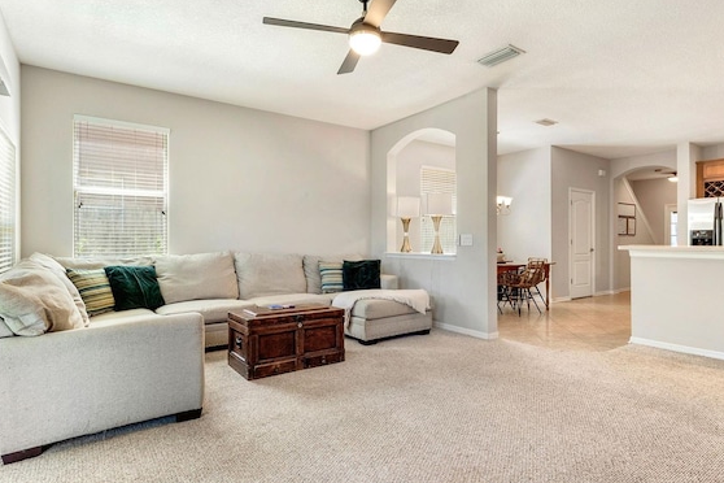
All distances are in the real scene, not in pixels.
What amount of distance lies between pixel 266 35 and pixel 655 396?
12.9 ft

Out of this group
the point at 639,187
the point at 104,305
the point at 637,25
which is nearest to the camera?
the point at 637,25

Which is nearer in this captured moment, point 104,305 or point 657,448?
point 657,448

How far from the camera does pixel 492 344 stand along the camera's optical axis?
4.32 metres

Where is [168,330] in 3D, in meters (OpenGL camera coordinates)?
(-1.13, -0.52, -2.44)

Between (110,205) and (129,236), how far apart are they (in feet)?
1.21

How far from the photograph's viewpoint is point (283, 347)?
3.43 metres

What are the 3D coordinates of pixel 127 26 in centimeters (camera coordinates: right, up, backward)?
(-181, 166, -323)

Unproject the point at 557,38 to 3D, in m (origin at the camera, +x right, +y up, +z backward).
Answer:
(1.57, 1.63, -3.34)

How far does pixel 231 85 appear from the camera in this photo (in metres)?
4.47

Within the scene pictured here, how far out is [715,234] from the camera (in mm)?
6573

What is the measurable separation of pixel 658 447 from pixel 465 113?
3650 millimetres

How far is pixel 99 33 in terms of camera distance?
11.0ft

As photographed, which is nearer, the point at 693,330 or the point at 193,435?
the point at 193,435

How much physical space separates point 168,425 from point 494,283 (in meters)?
3.43

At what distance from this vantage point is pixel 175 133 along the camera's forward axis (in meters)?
4.76

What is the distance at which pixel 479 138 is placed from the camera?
462 cm

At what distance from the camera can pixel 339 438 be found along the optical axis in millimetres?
2303

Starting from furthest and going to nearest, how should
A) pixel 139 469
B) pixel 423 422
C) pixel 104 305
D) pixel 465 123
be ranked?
pixel 465 123 > pixel 104 305 > pixel 423 422 > pixel 139 469

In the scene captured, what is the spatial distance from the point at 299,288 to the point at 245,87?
7.80ft

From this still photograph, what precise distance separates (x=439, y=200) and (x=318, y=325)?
2.56m

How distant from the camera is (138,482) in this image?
6.23 feet
